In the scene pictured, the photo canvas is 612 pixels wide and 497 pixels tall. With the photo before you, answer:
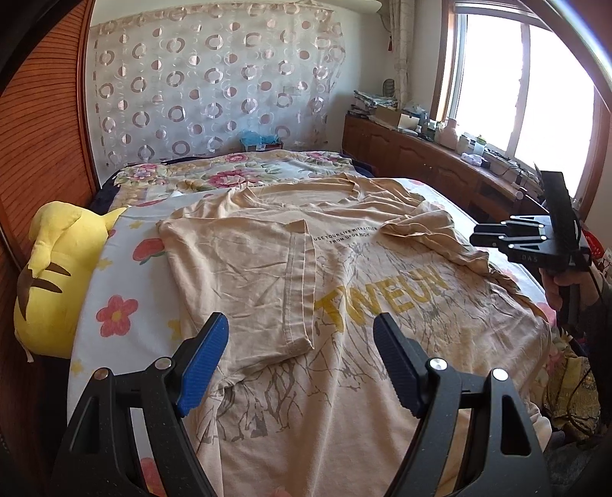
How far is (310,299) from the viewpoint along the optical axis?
21.0 centimetres

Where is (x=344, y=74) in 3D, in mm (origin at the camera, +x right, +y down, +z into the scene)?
(402, -1646, 1634)

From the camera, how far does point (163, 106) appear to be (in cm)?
131.9

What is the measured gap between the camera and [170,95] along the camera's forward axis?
50.55 inches

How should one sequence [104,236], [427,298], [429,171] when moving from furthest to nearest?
[429,171], [104,236], [427,298]

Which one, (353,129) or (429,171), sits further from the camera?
(353,129)

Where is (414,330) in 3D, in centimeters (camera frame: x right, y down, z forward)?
(10.5, 6.7, 19.1)

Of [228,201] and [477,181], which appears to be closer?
[228,201]

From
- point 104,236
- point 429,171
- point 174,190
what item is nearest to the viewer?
point 104,236

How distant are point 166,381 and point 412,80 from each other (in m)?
2.334

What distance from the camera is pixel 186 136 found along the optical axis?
156.4cm

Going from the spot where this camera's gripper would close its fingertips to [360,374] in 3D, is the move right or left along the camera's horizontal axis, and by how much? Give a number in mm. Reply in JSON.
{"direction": "right", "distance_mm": 46}

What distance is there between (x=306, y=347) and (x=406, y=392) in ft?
0.344

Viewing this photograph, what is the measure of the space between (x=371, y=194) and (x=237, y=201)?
221 mm

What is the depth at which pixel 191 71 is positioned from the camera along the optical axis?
1.224 meters

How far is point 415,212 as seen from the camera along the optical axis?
34.7 centimetres

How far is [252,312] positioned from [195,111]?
1.906 meters

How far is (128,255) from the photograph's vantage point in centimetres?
23.7

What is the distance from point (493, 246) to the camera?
0.232m

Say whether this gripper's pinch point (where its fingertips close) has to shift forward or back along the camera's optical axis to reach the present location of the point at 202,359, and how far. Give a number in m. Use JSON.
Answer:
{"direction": "back", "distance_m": 0.049}

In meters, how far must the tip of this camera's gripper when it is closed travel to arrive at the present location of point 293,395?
0.062

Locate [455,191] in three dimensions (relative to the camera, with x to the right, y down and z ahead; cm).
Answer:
(90.5, -38.0, 112.7)

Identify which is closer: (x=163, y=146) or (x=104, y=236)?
(x=104, y=236)

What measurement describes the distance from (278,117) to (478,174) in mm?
1581

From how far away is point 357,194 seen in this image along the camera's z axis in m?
0.384

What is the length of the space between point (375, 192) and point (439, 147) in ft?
4.225

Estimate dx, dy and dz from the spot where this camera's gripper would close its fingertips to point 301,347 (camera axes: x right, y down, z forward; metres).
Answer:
(0.001, 0.032, 0.034)
